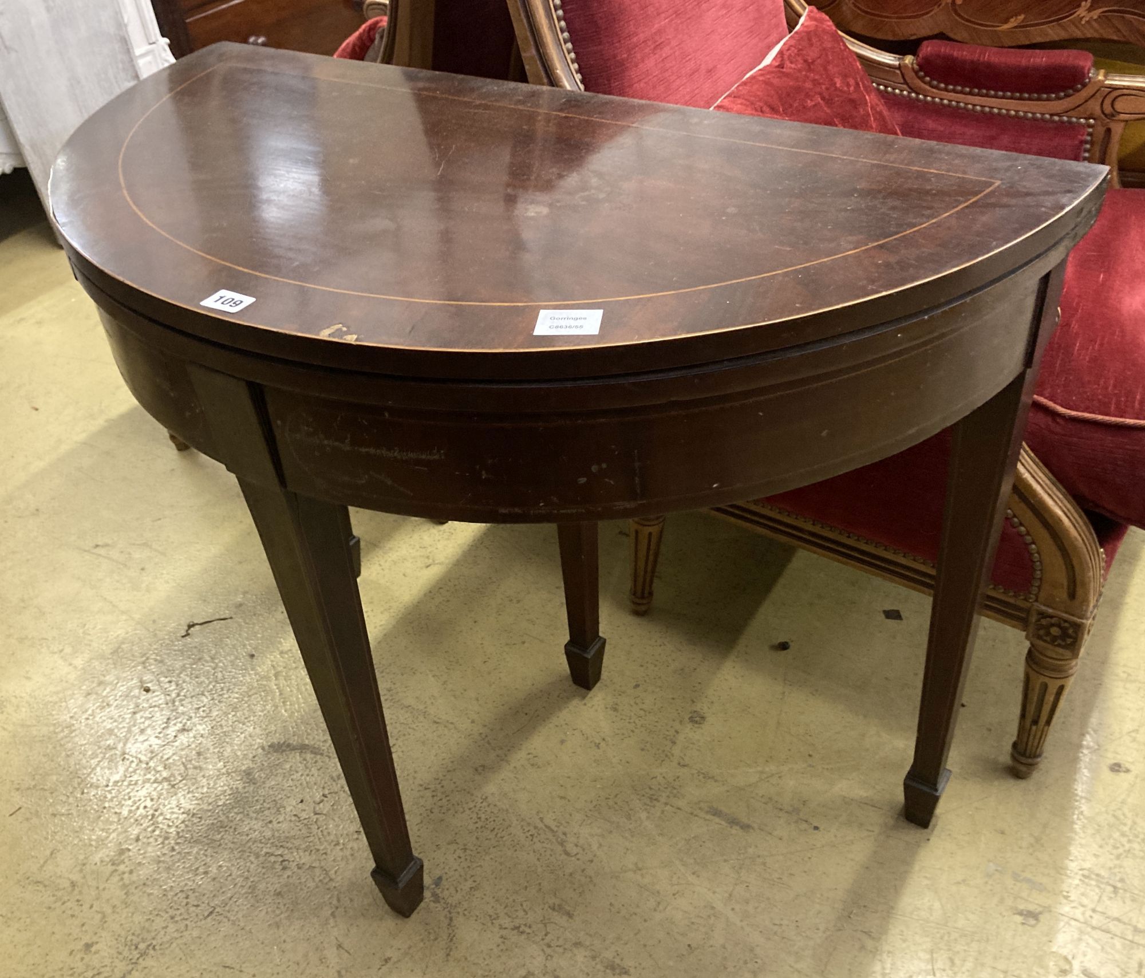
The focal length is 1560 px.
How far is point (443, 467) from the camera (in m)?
1.260
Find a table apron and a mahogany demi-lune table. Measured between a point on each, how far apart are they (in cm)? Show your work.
Table apron: pixel (602, 420), depth ≈ 122.9 cm
Mahogany demi-lune table: pixel (555, 325), depth ≈ 121.9 cm
Difference across the image ≈ 8.2 cm
Depth difference = 122.9 − 121.9 = 1.0 cm
Total distance = √(difference across the image² + depth difference²) = √(8.2² + 1.0²) = 8.3 cm
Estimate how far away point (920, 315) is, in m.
1.252
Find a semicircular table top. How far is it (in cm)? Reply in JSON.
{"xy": [523, 221], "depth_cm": 136.9}
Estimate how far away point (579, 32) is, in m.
1.704
